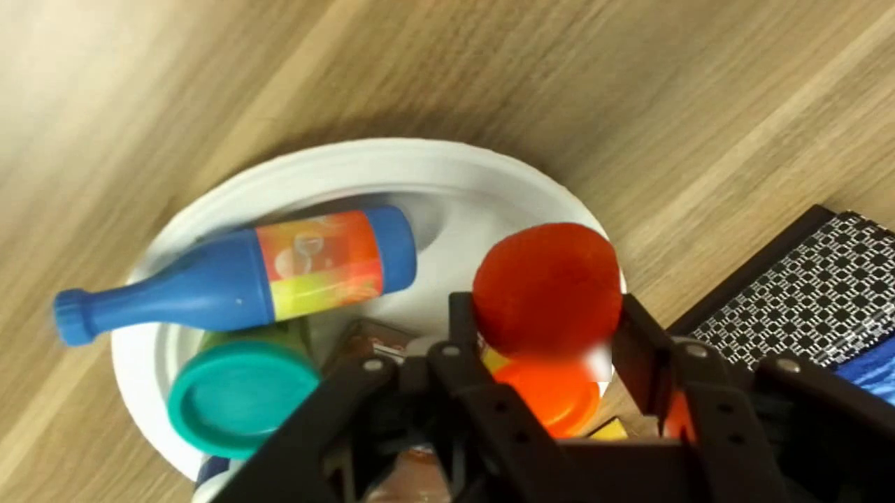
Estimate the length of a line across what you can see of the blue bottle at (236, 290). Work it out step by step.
Actual span ≈ 3.2 cm
Opposite edges: (226, 234), (243, 329)
Span in the image = sqrt((243 - 226)^2 + (329 - 234)^2) = 97 px
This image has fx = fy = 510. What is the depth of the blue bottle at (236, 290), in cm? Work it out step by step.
Distance from the camera = focal length * actual span / span in the image = 510 * 3.2 / 97 = 16.8 cm
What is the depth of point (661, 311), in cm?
26.8
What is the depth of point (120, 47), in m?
0.16
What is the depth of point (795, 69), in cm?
20.5
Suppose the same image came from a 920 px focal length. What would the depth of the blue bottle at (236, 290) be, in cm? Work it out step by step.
Distance from the camera = focal length * actual span / span in the image = 920 * 3.2 / 97 = 30.4 cm
